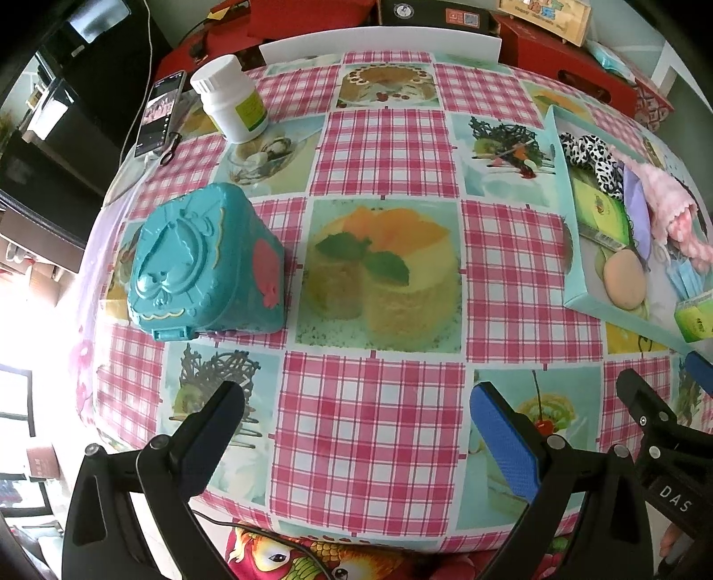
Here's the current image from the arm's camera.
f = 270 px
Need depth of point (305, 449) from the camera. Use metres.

About 0.162 m.

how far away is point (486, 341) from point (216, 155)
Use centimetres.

About 32.6 cm.

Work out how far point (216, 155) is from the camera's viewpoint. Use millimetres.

About 251 mm.

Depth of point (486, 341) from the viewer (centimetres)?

About 16.6 cm.

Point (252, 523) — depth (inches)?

About 6.0 in.

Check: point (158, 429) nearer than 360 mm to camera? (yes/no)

Yes.

